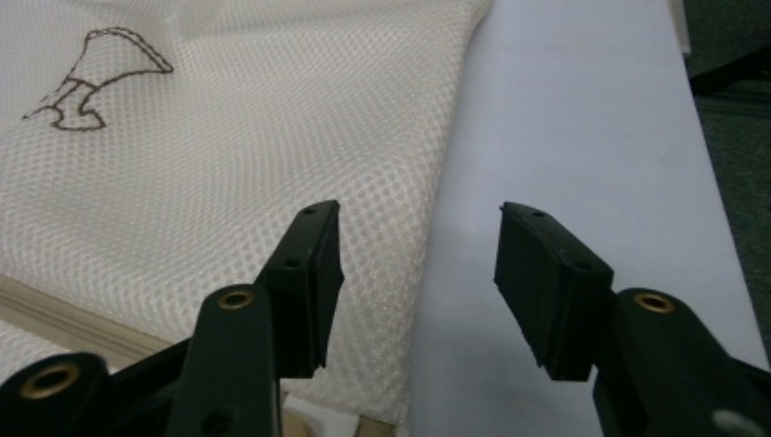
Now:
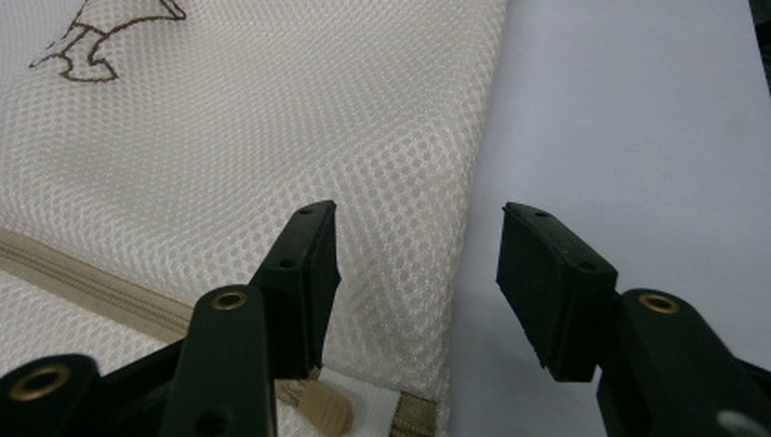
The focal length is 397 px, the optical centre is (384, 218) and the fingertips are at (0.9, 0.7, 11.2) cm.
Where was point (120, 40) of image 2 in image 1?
[110, 93]
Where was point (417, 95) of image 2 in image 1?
[379, 137]
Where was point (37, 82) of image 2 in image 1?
[28, 132]
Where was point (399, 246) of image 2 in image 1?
[359, 275]
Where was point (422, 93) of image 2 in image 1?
[383, 135]
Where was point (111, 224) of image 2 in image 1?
[90, 262]
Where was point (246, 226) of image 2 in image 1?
[218, 261]
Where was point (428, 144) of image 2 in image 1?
[387, 181]
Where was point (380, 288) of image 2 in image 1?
[342, 315]
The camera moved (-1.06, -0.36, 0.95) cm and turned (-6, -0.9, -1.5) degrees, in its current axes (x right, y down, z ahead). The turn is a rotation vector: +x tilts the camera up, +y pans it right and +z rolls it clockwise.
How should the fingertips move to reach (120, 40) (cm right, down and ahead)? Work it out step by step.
In image 1: (110, 93)
Lens distortion: small
With the camera's turn undone = (110, 93) rotated by (6, 0.9, 1.5) degrees = (112, 40)
Disparity in x = 112 − 120 = -8 px, too small to triangulate
Depth by eye ≈ 20.0 cm
Right of the camera ≈ -13.5 cm
Down from the camera ≈ -9.0 cm
Offset = (right, down, depth) − fingertips = (-13.5, -9.0, 20.0) − (0.9, 0.7, 11.2) = (-14.4, -9.7, 8.8) cm
Is that point where the fingertips would close? no
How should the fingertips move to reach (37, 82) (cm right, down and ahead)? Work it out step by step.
In image 1: (28, 132)
Lens distortion: small
With the camera's turn undone = (28, 132) rotated by (6, 0.9, 1.5) degrees = (32, 79)
Disparity in x = 32 − 37 = -5 px, too small to triangulate
Depth by eye ≈ 19.0 cm
Right of the camera ≈ -16.8 cm
Down from the camera ≈ -6.5 cm
Offset = (right, down, depth) − fingertips = (-16.8, -6.5, 19.0) − (0.9, 0.7, 11.2) = (-17.7, -7.2, 7.8) cm
Is that point where the fingertips would close? no
